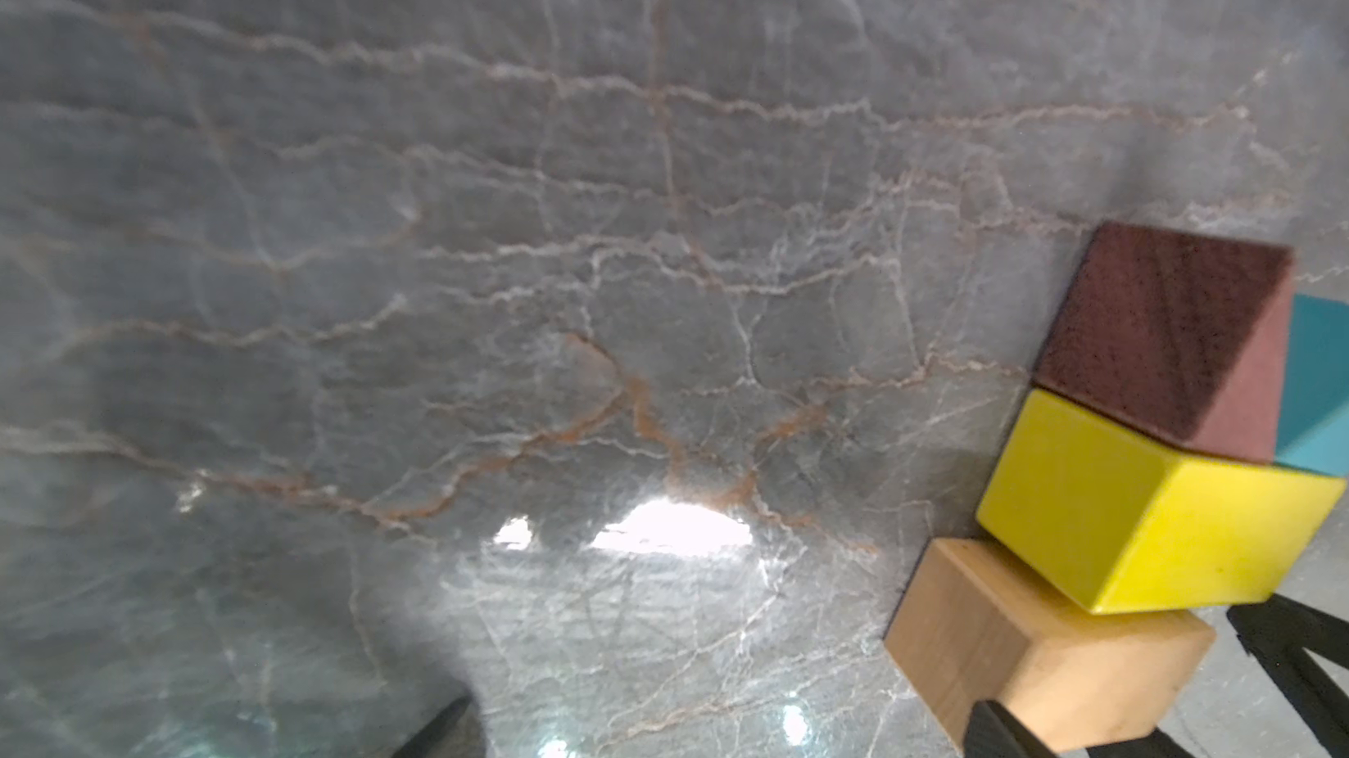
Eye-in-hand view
<question>how wide is the yellow brick at (1152, 528), more than 0.01 m?</question>
<answer>yes</answer>
<question>What distance separates the yellow brick at (1152, 528) from the camera? No need to be exact. Use a full sentence.</question>
<answer>The estimated depth of the yellow brick at (1152, 528) from the camera is 0.08 m.</answer>
